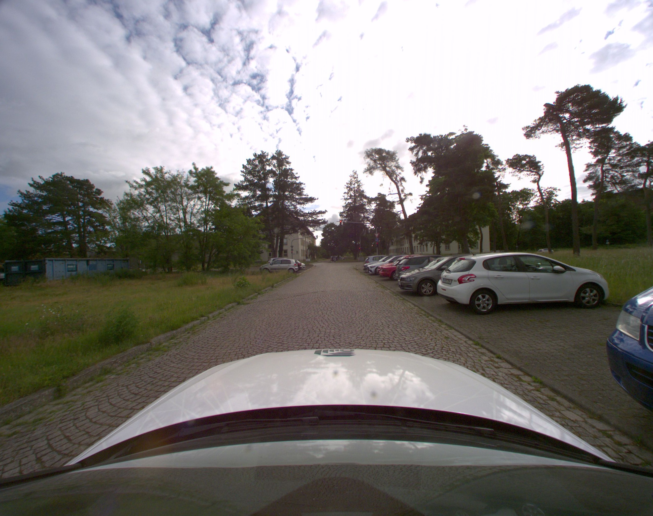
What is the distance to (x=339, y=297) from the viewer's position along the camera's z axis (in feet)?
29.0

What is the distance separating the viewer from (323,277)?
18.1 meters

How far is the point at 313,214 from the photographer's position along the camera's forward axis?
4420 cm

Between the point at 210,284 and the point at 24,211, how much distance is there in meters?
51.9

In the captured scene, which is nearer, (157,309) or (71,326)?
(71,326)

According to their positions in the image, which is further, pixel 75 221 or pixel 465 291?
pixel 75 221

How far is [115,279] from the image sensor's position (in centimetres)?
1813

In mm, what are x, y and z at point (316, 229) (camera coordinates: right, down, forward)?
(-2552, -4696, 43800)

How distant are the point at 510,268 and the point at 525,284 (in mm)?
523

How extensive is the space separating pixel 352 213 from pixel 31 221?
2380 inches

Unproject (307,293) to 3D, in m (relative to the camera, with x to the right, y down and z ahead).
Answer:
(-1.02, 1.56, 10.40)

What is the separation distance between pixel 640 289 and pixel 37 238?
64.8m

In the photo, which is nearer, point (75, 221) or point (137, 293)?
point (137, 293)

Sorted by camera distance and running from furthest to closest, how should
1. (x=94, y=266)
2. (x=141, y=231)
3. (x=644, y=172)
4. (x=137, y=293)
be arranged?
1. (x=644, y=172)
2. (x=141, y=231)
3. (x=94, y=266)
4. (x=137, y=293)

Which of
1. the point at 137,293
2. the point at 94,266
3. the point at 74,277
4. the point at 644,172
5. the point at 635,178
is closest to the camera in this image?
the point at 137,293

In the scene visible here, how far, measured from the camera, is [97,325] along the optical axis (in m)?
5.28

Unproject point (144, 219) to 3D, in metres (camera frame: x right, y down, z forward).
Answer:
(-17.08, -3.31, 22.34)

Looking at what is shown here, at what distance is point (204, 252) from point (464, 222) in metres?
23.7

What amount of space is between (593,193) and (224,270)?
66349mm

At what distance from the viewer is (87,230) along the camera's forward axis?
1839 inches

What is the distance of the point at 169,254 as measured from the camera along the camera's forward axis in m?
22.0

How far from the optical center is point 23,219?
130 ft

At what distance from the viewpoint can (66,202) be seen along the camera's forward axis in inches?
1721
